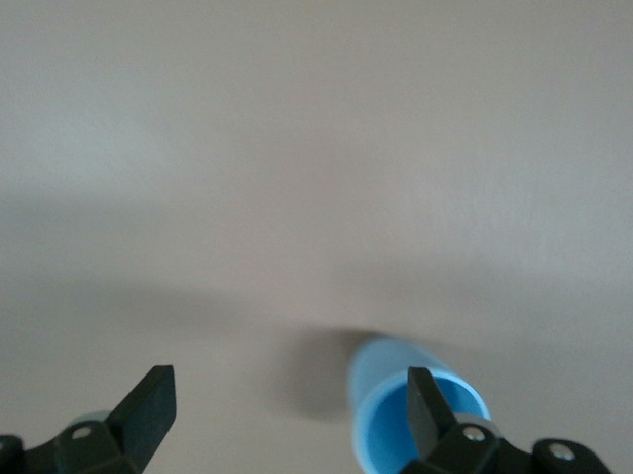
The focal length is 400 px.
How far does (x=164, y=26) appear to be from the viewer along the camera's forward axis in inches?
11.83

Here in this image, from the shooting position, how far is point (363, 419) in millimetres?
227

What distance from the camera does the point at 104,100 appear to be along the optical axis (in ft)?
0.99

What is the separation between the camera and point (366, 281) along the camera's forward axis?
32.1 centimetres

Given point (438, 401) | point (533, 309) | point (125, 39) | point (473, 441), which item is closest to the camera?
point (473, 441)

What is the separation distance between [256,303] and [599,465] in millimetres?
253

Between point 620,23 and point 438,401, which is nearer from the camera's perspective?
point 438,401

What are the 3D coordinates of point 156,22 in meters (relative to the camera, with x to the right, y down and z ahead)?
(-0.121, -0.163, 0.300)

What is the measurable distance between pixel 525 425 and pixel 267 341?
0.757ft

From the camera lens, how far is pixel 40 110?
0.30 metres

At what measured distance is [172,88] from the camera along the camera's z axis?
30.4 cm

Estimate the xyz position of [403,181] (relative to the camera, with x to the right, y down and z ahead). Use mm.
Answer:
(69, -44, 317)

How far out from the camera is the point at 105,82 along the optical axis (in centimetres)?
30.2

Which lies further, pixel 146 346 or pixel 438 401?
pixel 146 346

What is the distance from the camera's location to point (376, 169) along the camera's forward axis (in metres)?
0.32

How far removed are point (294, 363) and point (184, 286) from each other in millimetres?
108

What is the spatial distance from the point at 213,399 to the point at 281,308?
94 mm

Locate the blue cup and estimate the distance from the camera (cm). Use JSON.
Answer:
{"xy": [380, 386], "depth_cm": 23.3}
